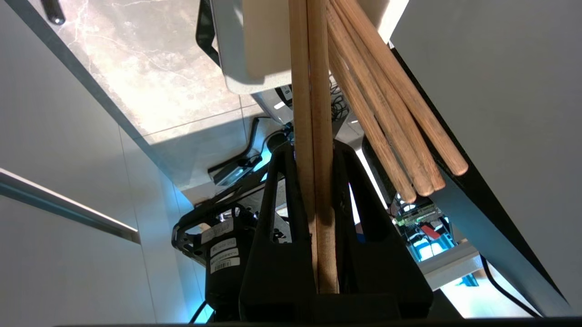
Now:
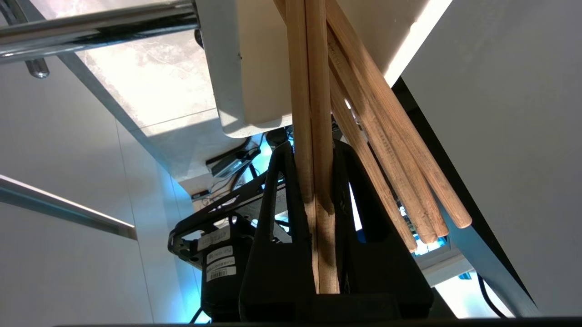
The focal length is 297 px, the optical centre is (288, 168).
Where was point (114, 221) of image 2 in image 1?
[118, 224]
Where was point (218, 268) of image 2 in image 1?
[222, 260]
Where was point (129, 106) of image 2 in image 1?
[132, 114]
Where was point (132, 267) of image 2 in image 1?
[135, 271]
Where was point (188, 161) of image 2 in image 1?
[190, 169]
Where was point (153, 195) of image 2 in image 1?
[156, 202]
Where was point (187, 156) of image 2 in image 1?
[189, 164]
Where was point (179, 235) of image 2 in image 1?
[183, 229]
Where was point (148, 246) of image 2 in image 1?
[151, 250]
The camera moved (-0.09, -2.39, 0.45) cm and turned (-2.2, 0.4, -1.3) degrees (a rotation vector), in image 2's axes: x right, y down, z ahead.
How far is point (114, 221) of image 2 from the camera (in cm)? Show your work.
Match in image 1: (118, 224)
Lens distortion: small
With the camera's turn undone = (118, 224) rotated by (2.2, -0.4, 1.3) degrees = (115, 209)
Parallax in y = 209 - 221 = -12 px
Pixels from centre = 209 - 168 = 41 px
Depth = (focal length * move down - pixels from centre * move ahead) / parallax = (297 * (-2.39) - 41 * 0.45) / (-12) = (-709.83 - 18.45) / (-12) = -728.28 / (-12) = 60.7 cm
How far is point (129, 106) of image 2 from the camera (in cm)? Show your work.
Match in image 1: (132, 114)
Lens distortion: small
With the camera's turn undone = (132, 114) rotated by (2.2, -0.4, 1.3) degrees = (129, 98)
Parallax in y = 98 - 106 = -8 px, too small to triangulate
Depth: about 92.7 cm
